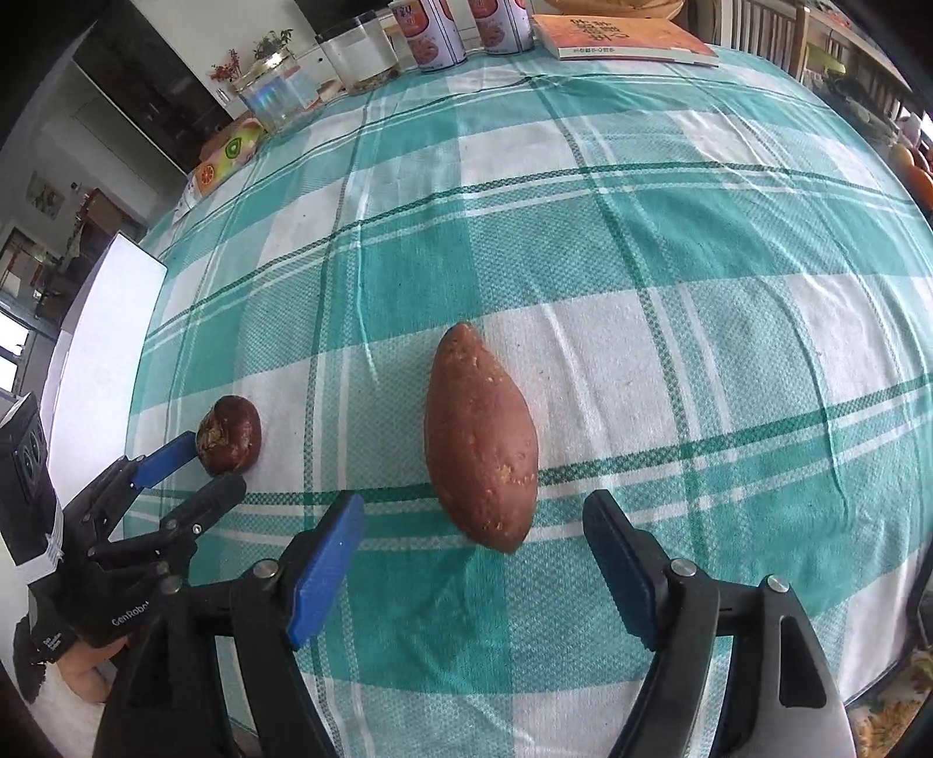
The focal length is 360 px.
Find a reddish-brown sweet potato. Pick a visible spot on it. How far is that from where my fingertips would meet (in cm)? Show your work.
Where the fingertips would meet: pixel (475, 499), depth ≈ 12.9 cm
Reddish-brown sweet potato: pixel (481, 438), depth ≈ 11.8 cm
Forward = object depth - fingertip depth = 11.8 - 12.9 = -1.1 cm
Right of the fingertips ≈ 0.2 cm
Down from the fingertips ≈ -2.4 cm
Distance = √(forward² + right² + down²) = √((-1.1)² + 0.2² + (-2.4)²) = 2.6 cm
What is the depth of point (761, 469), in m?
0.113
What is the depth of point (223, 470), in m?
0.164
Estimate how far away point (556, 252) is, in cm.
16.9
